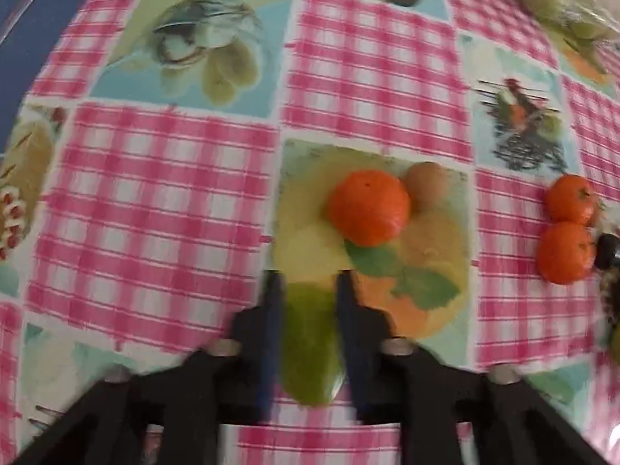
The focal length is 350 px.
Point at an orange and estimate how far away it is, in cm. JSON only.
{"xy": [368, 207], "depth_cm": 15.3}
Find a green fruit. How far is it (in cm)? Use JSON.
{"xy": [317, 374], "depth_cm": 10.8}
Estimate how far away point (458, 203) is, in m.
0.194
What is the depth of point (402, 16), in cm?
24.0
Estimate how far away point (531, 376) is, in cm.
16.2
